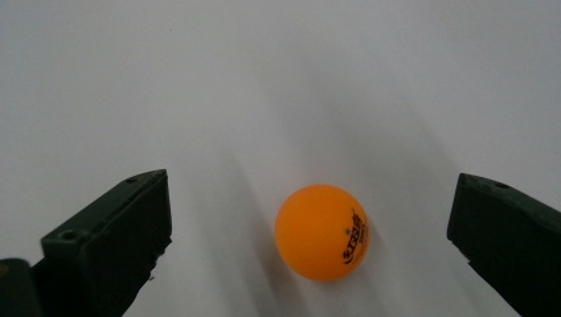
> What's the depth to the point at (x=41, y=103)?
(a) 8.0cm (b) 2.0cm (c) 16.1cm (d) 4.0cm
c
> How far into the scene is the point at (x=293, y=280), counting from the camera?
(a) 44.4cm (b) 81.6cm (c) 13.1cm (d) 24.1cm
c
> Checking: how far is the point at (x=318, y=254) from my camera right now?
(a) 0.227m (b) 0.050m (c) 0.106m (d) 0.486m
c
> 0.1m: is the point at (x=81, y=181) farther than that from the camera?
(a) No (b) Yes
b
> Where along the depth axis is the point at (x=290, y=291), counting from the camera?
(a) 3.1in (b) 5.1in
b
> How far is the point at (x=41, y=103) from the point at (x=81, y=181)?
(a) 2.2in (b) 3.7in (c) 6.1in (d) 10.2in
a
